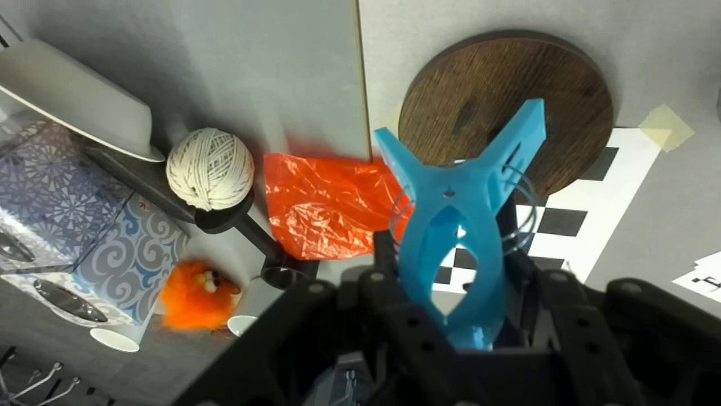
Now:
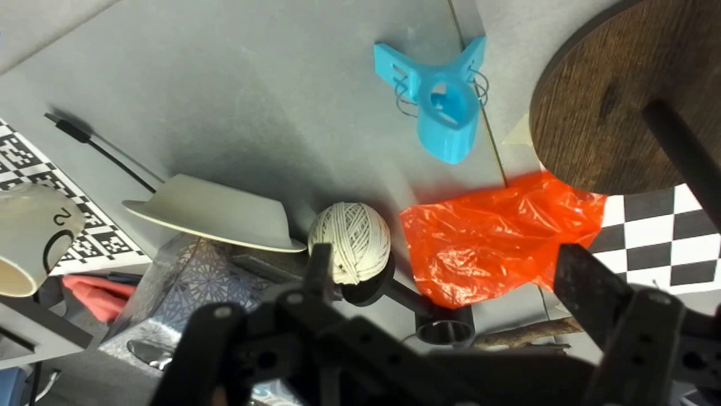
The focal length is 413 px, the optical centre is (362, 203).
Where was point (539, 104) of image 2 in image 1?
[409, 98]
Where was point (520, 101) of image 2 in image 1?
[396, 89]
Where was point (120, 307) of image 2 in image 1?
out of view
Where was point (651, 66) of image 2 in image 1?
[502, 97]
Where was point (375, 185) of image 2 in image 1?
[252, 123]
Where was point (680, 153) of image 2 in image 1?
hidden
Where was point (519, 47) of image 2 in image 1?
[404, 38]
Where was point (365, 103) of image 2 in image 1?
[257, 38]
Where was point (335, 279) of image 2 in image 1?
[188, 200]
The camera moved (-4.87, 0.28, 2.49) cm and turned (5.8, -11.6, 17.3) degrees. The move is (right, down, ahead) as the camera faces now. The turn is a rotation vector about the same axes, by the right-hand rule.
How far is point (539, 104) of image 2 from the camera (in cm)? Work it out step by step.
Same point in image 1: (409, 98)
Lens distortion: small
Without the rotation = (409, 98) rotated by (-5.8, 11.6, -17.3) degrees = (465, 116)
Parallax in x = 465 - 539 = -74 px
Pixels from centre = 465 - 362 = 103 px
Depth = (focal length × move right - pixels from centre × move ahead) / parallax = (413 × (-4.87) - 103 × 2.49) / (-74) = (-2011.31 - 256.47) / (-74) = -2267.78 / (-74) = 30.6 cm
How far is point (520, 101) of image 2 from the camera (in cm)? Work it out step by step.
Same point in image 1: (396, 89)
Lens distortion: small
Without the rotation = (396, 89) rotated by (-5.8, 11.6, -17.3) degrees = (450, 112)
Parallax in x = 450 - 520 = -70 px
Pixels from centre = 450 - 362 = 88 px
Depth = (focal length × move right - pixels from centre × move ahead) / parallax = (413 × (-4.87) - 88 × 2.49) / (-70) = (-2011.31 - 219.12) / (-70) = -2230.43 / (-70) = 31.9 cm
